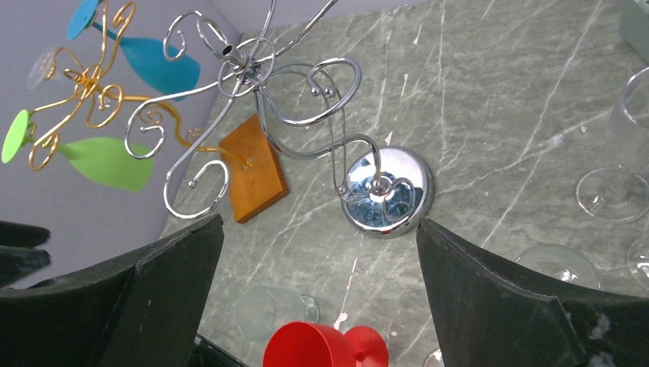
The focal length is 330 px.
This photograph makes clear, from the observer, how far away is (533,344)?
6.3 cm

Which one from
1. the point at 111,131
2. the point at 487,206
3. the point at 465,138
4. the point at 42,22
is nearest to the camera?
the point at 487,206

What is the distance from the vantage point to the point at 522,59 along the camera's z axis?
488 millimetres

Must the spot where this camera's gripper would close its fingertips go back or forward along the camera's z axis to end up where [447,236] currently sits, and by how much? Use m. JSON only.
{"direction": "back", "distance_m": 0.036}

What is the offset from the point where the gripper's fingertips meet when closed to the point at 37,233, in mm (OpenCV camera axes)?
(-273, 30, 163)

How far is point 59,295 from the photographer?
6.1cm

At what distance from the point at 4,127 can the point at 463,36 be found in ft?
2.576

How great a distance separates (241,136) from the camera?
715 mm

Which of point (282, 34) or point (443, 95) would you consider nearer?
point (443, 95)

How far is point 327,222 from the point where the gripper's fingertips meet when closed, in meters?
0.411

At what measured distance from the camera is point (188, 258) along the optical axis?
11.4 cm

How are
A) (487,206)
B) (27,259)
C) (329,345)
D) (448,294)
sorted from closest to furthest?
1. (448,294)
2. (27,259)
3. (329,345)
4. (487,206)

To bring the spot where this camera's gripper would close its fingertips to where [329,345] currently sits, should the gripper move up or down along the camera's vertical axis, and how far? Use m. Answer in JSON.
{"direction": "down", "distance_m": 0.137}

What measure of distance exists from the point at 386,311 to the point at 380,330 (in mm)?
27

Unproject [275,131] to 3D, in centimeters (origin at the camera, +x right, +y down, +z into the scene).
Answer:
(-11.6, -10.7, 69.7)

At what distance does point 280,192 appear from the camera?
608 mm

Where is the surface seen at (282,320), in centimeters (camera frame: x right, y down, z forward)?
(-7.6, 22.1, 52.8)

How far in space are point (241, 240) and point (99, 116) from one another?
369 mm

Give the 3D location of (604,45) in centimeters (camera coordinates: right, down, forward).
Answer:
(36.5, -18.2, 43.8)

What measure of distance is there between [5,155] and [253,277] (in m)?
0.392

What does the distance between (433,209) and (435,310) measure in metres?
0.371

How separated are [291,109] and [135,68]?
0.289 metres

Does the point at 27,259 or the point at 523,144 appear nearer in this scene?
the point at 27,259

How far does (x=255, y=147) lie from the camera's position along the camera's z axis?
0.680 metres

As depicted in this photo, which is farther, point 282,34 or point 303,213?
point 282,34

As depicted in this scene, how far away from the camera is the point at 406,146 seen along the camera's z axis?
532 mm

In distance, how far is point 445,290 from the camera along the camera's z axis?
110mm
